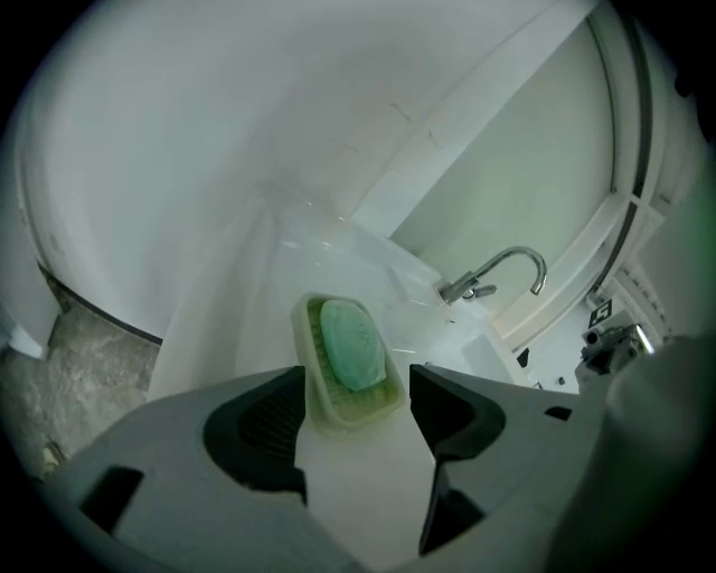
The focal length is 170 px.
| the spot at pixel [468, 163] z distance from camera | 36 cm |
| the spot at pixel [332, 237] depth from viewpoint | 27 cm |
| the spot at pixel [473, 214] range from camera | 48 cm |
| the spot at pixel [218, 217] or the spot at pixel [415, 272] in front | The spot at pixel [218, 217] |
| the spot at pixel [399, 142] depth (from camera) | 21 cm |
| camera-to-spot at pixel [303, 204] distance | 24 cm |
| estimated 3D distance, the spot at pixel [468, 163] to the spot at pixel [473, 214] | 17 cm |
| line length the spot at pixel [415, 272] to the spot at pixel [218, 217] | 38 cm |
